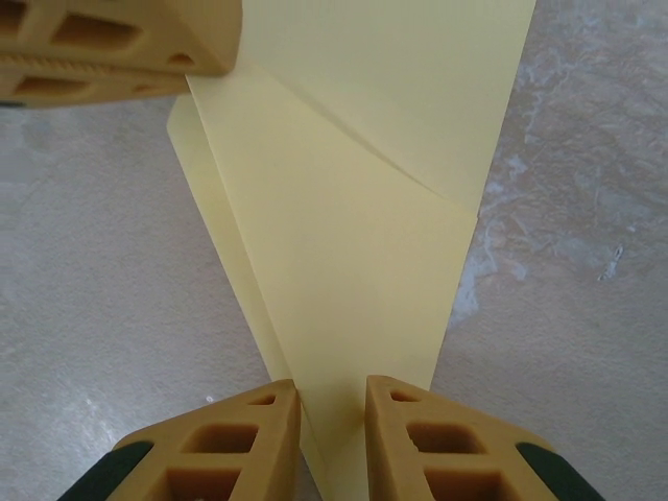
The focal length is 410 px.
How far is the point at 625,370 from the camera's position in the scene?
0.346ft

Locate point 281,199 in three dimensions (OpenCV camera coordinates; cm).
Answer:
(-1.4, -1.3, 11.4)

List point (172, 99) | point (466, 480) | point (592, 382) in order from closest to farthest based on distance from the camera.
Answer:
point (466, 480) < point (592, 382) < point (172, 99)

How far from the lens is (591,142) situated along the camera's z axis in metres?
0.121

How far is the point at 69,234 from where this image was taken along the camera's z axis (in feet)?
0.403

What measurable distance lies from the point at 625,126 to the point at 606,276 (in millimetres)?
47

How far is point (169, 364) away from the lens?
0.367 feet

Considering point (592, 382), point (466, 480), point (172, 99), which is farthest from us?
point (172, 99)

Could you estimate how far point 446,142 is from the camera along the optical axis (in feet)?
0.395

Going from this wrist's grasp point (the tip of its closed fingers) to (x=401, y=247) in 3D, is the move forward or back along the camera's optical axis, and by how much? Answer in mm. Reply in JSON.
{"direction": "forward", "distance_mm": 19}

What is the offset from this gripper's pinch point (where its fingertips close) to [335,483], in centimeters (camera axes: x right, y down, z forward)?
(0.0, 2.4, 0.6)

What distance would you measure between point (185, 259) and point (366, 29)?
3.52 inches

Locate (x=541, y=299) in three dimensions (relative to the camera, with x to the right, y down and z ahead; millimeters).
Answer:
(57, 14, 111)

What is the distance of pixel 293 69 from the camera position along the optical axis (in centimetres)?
12.5

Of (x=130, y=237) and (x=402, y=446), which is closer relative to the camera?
(x=402, y=446)

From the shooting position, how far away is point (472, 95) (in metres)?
0.124

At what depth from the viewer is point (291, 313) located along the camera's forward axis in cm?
11.0

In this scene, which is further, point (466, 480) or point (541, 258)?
point (541, 258)

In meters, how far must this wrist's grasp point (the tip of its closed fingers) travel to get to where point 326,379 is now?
0.012

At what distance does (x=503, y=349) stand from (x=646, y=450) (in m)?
0.040

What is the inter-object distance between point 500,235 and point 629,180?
42 mm

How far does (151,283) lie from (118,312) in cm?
1.2

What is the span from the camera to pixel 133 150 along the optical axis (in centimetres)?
12.9

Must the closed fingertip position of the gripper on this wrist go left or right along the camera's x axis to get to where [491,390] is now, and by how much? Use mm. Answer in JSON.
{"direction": "right", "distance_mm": 41}

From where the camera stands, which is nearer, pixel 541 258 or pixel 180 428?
pixel 180 428

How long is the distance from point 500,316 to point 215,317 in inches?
3.07

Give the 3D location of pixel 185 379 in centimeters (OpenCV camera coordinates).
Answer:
(-4.0, 3.6, 11.1)
